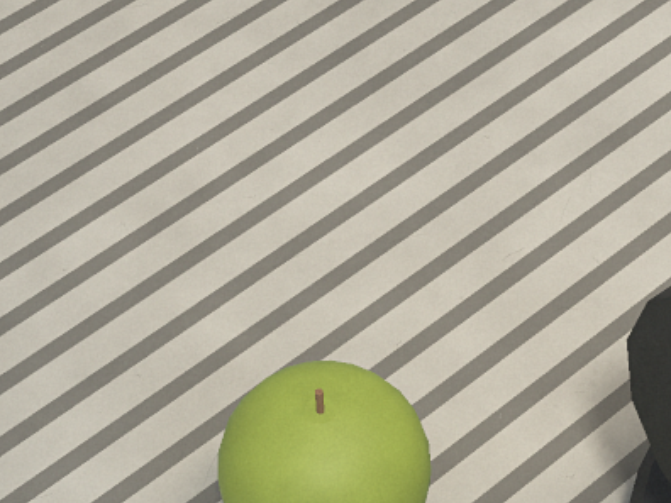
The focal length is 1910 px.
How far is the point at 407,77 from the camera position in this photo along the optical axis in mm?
761

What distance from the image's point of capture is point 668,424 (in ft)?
1.716

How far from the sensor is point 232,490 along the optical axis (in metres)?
0.590

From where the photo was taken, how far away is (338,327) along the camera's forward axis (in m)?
0.683

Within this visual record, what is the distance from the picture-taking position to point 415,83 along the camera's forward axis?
75.9 centimetres

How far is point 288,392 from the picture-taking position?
591mm

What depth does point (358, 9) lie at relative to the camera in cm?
78.7

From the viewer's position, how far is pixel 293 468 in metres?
0.576
